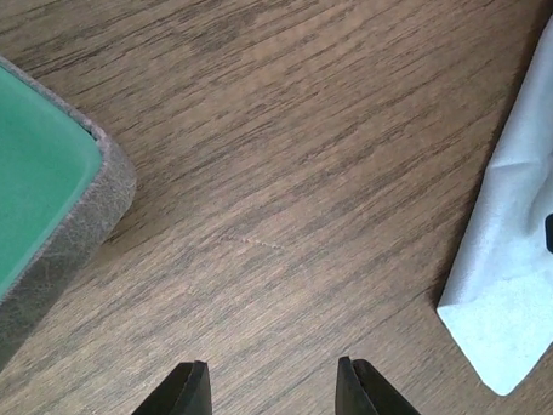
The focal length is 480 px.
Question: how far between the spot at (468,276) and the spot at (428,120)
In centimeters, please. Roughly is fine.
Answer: My estimate is 6cm.

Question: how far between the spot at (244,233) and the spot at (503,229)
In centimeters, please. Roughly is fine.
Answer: My estimate is 11cm.

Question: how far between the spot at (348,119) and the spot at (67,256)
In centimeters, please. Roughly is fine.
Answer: My estimate is 10cm.

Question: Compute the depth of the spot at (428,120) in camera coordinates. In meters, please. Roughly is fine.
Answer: The depth is 0.17m.

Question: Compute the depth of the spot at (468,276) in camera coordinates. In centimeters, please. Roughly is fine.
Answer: Roughly 19cm.

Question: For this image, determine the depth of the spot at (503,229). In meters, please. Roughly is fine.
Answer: Close to 0.19m.

